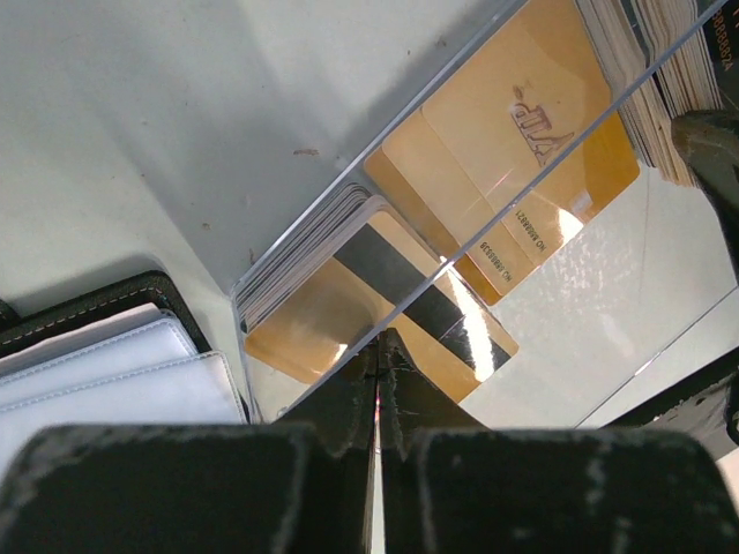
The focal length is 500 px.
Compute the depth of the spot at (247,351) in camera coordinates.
0.140 m

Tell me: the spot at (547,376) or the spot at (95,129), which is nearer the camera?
The spot at (95,129)

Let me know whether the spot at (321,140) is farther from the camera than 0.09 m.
Yes

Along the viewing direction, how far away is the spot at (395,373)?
0.106 m

